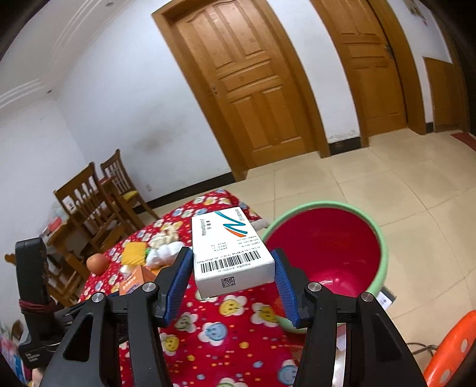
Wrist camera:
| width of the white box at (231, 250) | 4.7 centimeters. |
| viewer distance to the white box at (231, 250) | 11.6 centimeters. |
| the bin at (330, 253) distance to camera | 37.9 centimeters. |
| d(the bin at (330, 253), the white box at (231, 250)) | 35.9 centimeters. |
